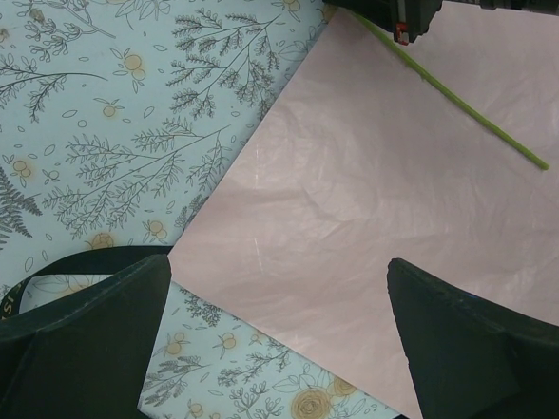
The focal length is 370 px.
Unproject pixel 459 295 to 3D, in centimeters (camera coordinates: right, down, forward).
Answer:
(4.9, 2.3, 10.1)

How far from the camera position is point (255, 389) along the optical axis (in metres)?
0.334

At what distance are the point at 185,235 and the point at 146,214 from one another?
0.117ft

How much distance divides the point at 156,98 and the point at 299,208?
147mm

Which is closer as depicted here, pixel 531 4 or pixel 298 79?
pixel 531 4

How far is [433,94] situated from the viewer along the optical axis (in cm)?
34.6

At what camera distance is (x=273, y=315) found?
328mm

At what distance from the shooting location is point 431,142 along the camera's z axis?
349 mm

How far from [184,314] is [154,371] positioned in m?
0.056

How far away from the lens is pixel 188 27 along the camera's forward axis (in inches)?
11.78

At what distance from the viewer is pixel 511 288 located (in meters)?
0.380

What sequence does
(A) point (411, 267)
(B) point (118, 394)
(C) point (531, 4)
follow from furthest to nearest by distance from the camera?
(C) point (531, 4)
(A) point (411, 267)
(B) point (118, 394)

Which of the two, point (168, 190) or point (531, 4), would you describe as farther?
point (168, 190)

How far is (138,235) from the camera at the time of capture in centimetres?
30.4

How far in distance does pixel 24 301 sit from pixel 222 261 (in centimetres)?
15.8

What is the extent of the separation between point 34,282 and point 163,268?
0.692 ft

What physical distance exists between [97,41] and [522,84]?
1.266 feet

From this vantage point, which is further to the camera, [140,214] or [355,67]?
[355,67]

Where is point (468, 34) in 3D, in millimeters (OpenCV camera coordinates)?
(176, -163, 348)

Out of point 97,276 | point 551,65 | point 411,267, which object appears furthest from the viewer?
point 551,65

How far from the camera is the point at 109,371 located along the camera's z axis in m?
0.097

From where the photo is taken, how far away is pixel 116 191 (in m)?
0.298

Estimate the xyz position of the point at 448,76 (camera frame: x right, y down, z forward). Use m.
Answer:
(0.157, -0.124, 0.348)
